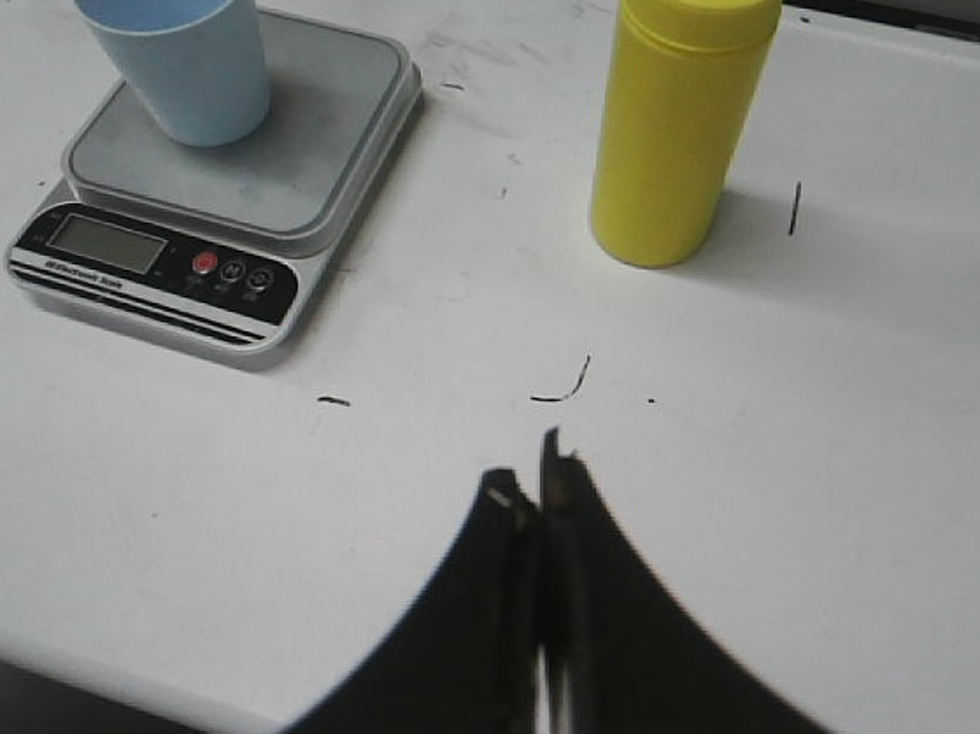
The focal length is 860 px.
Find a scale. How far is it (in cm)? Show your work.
Location: (193, 249)
Edge pixels: (100, 106), (341, 244)
Size in pixels = sqrt((341 - 100)**2 + (244 - 106)**2) = 278 px
True size ~ 14.7 cm
Distance = focal length * true size / size in pixels = 860 * 14.7 / 278 = 45.5 cm
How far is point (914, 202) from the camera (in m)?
0.48
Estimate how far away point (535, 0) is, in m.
0.56
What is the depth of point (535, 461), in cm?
38.9
